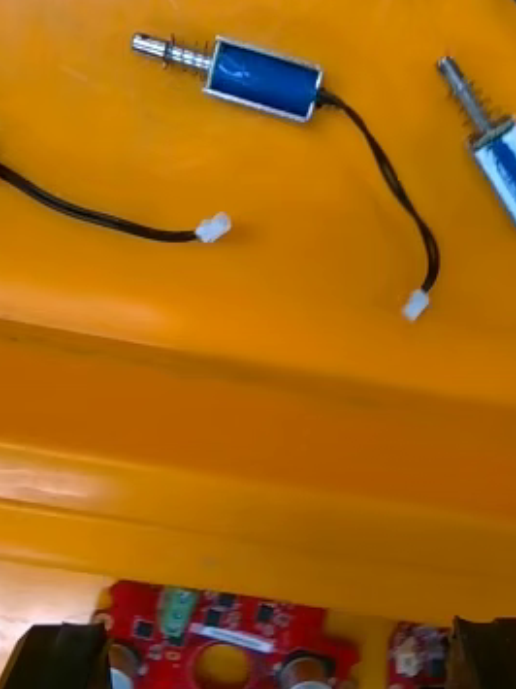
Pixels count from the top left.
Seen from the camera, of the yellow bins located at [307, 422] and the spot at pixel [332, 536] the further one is the yellow bins located at [307, 422].
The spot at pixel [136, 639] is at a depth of 26 cm.
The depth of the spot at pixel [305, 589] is 18 cm.
